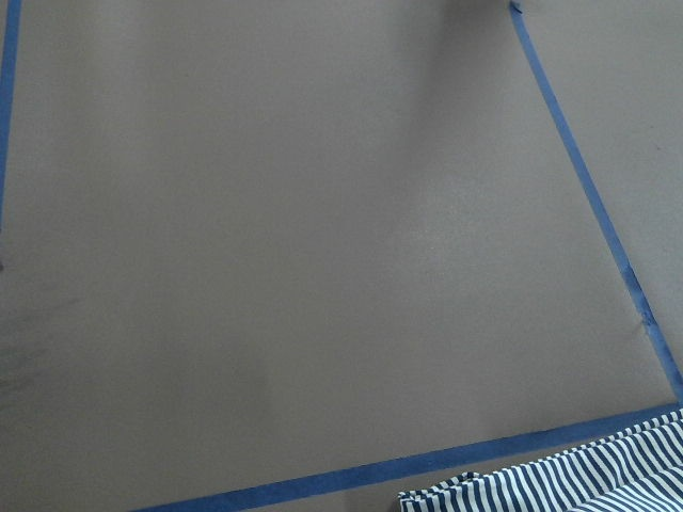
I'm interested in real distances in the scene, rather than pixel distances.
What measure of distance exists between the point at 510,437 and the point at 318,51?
305 millimetres

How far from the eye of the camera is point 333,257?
31.5 centimetres

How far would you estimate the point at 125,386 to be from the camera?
0.890 feet

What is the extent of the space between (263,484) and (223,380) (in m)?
0.059

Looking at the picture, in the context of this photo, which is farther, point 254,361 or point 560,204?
point 560,204

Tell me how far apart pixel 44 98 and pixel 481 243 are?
31.4 centimetres

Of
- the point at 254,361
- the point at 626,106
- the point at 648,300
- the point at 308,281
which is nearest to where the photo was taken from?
the point at 254,361

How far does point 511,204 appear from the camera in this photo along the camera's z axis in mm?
347

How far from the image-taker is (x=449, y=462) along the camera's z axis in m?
0.273

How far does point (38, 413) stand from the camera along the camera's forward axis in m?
0.261

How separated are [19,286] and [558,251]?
338mm

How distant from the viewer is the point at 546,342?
0.309 metres

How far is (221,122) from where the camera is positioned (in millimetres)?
349

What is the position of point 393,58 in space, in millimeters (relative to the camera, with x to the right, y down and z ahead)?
(40, -158, 391)

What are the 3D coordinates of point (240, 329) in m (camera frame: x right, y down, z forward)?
(-0.059, 0.041, 0.291)

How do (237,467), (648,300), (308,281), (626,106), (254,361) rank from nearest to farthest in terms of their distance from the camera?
(237,467), (254,361), (308,281), (648,300), (626,106)

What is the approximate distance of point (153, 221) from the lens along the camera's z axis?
0.312 m

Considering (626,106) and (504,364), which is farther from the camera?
(626,106)

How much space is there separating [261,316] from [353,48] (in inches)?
8.99

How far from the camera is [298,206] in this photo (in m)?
0.328

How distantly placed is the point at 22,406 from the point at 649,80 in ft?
1.664

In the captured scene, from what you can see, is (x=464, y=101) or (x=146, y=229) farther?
(x=464, y=101)

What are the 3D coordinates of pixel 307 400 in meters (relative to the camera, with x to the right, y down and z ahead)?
(-0.019, 0.080, 0.279)
